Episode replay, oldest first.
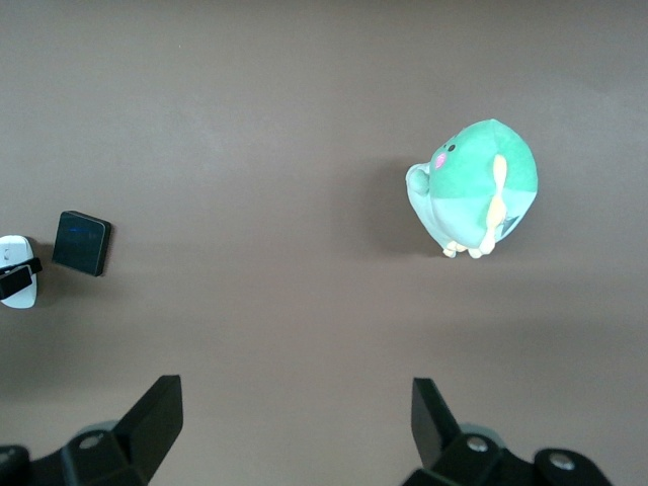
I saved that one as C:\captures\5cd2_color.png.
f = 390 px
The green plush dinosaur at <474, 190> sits 369 mm from the camera.
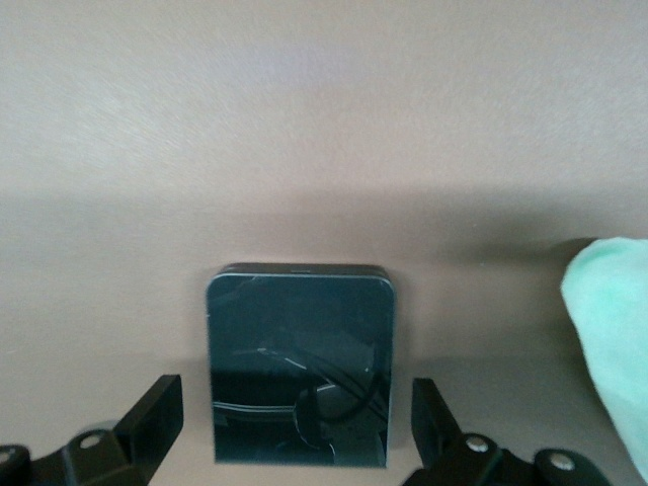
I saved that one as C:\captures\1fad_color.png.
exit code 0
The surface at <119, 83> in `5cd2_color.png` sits 560 mm from the camera.
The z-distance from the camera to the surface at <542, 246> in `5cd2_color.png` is 542 mm.
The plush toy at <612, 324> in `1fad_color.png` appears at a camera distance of 127 mm.
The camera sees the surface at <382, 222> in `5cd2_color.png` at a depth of 555 mm.
